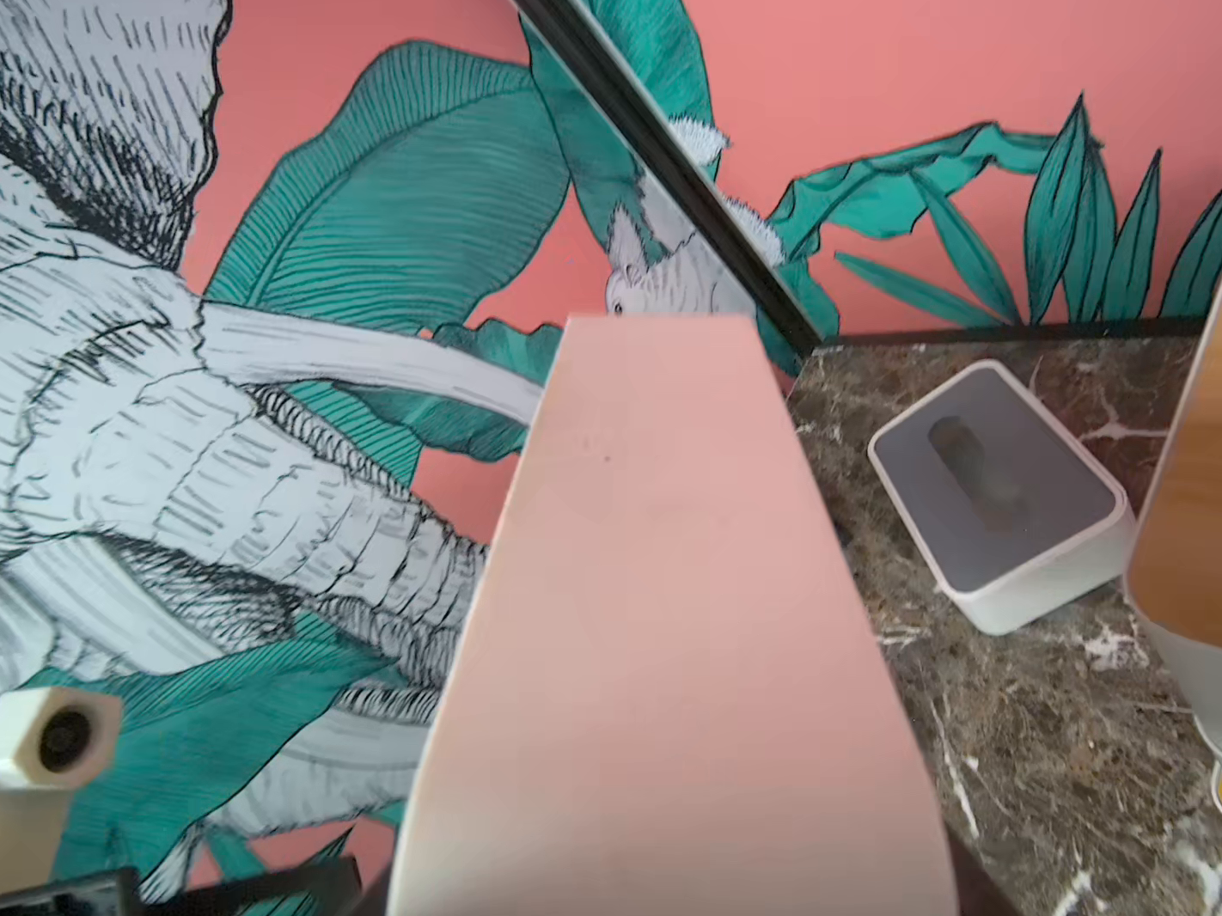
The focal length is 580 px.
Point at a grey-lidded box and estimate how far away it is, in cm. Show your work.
Pixel: (1011, 508)
Opposite edges: (945, 382), (1066, 602)
Apparent span = √((1066 − 945)² + (602 − 382)²) = 251 px
True span ≈ 18.6 cm
Depth = focal length × true span / apparent span = 580 × 18.6 / 251 = 43.0 cm
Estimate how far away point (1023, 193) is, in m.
0.467
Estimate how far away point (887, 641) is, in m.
0.478
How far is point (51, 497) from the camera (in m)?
0.412
